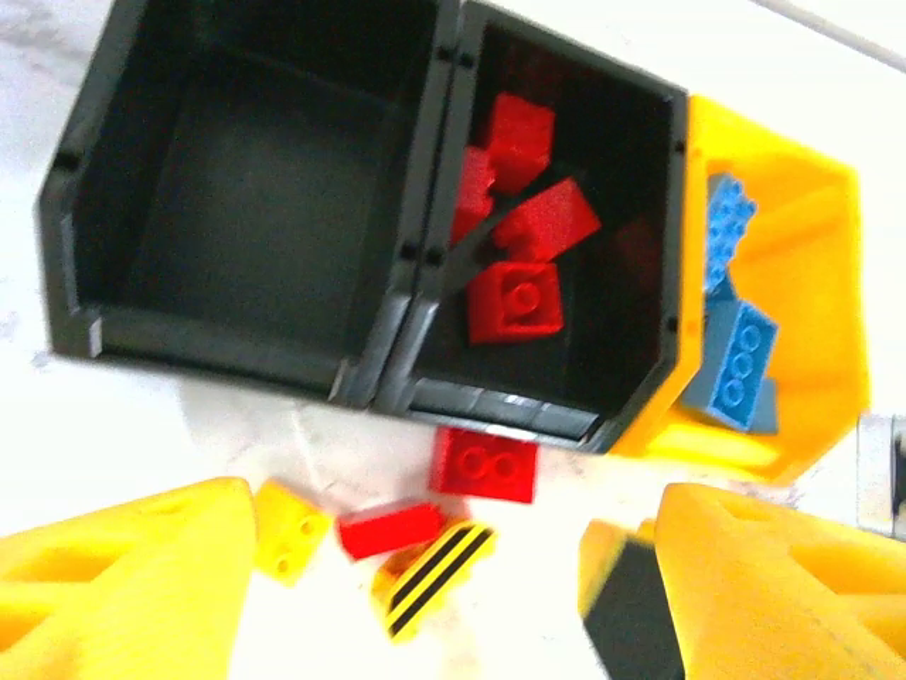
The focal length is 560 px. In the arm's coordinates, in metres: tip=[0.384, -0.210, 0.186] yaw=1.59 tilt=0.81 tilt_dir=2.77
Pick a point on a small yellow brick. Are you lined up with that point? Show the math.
Small yellow brick: pixel (289, 526)
Going straight down, the gripper lands at: (317, 478)
Error right in the image ~ -0.014 m
Error up in the image ~ -0.018 m
Image right, in the arm's axes = (cos(yaw), sin(yaw)) = (cos(1.59), sin(1.59)) = (-0.019, 1.000)
Image up, in the arm's axes = (-sin(yaw), cos(yaw)) = (-1.000, -0.019)
Move = error right * image right + error up * image up = -0.014 * (-0.019, 1.000) + (-0.018) * (-1.000, -0.019) = (0.018, -0.014) m
Goal = tip + move = (0.384, -0.210) + (0.018, -0.014) = (0.402, -0.224) m
Distance to move = sqrt(0.018**2 + (-0.014)**2) = 0.023 m
Lined up (within 0.02 m)? 0.023 >= 0.02, so no
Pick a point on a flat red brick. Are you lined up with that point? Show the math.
Flat red brick: pixel (390, 529)
Going straight down, the gripper lands at: (317, 478)
Error right in the image ~ 0.027 m
Error up in the image ~ -0.020 m
Image right, in the arm's axes = (cos(yaw), sin(yaw)) = (cos(1.59), sin(1.59)) = (-0.019, 1.000)
Image up, in the arm's axes = (-sin(yaw), cos(yaw)) = (-1.000, -0.019)
Move = error right * image right + error up * image up = 0.027 * (-0.019, 1.000) + (-0.020) * (-1.000, -0.019) = (0.019, 0.027) m
Goal = tip + move = (0.384, -0.210) + (0.019, 0.027) = (0.403, -0.183) m
Distance to move = sqrt(0.019**2 + 0.027**2) = 0.033 m
Lined up (within 0.02 m)? 0.033 >= 0.02, so no
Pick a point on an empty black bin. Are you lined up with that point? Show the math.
Empty black bin: pixel (255, 186)
Going straight down, the gripper lands at: (317, 478)
Error right in the image ~ -0.038 m
Error up in the image ~ 0.138 m
Image right, in the arm's axes = (cos(yaw), sin(yaw)) = (cos(1.59), sin(1.59)) = (-0.019, 1.000)
Image up, in the arm's axes = (-sin(yaw), cos(yaw)) = (-1.000, -0.019)
Move = error right * image right + error up * image up = -0.038 * (-0.019, 1.000) + 0.138 * (-1.000, -0.019) = (-0.137, -0.041) m
Goal = tip + move = (0.384, -0.210) + (-0.137, -0.041) = (0.247, -0.251) m
Distance to move = sqrt((-0.137)**2 + (-0.041)**2) = 0.143 m
Lined up (within 0.02 m)? 0.143 >= 0.02, so no
